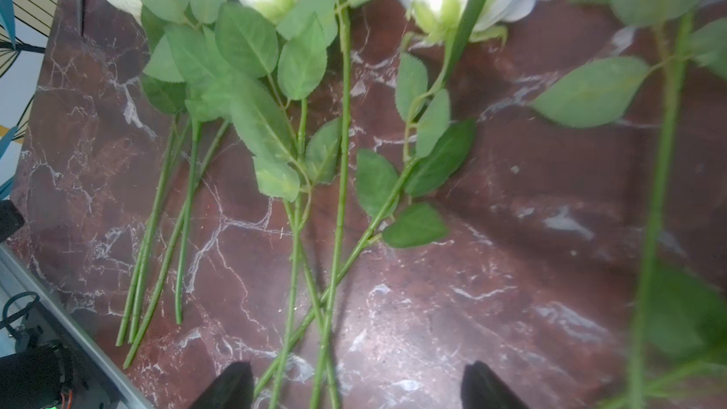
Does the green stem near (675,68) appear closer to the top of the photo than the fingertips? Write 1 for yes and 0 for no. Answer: 1
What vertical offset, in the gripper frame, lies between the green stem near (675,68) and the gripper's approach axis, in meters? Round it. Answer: up 0.08 metres
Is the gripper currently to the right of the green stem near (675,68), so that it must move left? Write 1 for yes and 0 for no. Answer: 0
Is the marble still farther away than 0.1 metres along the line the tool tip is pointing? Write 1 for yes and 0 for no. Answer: 0
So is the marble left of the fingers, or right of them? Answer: right
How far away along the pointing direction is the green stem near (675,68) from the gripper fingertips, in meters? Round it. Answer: roughly 0.10 metres
